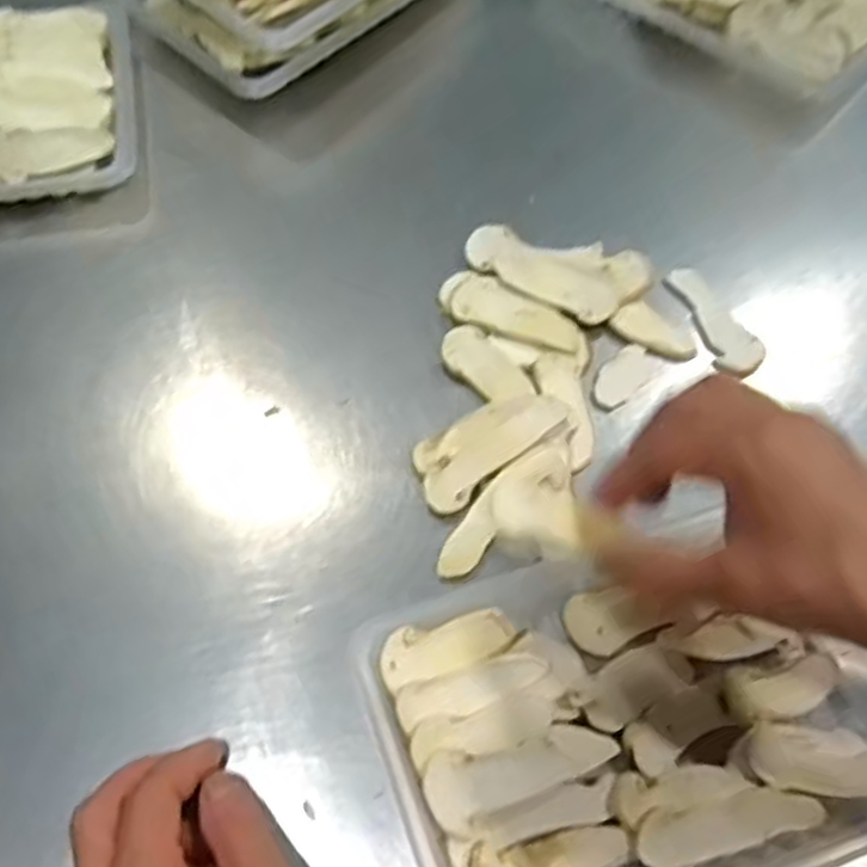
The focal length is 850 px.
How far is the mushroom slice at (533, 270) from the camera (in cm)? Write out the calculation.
Edge pixels: (472, 234), (619, 306)
True size ≈ 8.6 cm
Size in pixels = √((619 − 472)² + (306 − 234)²) = 164 px
Distance = focal length × true size / size in pixels = 850 × 8.6 / 164 = 44.6 cm
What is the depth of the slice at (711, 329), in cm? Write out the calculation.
Edge pixels: (665, 275), (755, 372)
True size ≈ 6.9 cm
Size in pixels = √((755 − 665)² + (372 − 275)²) = 132 px
Distance = focal length × true size / size in pixels = 850 × 6.9 / 132 = 44.4 cm
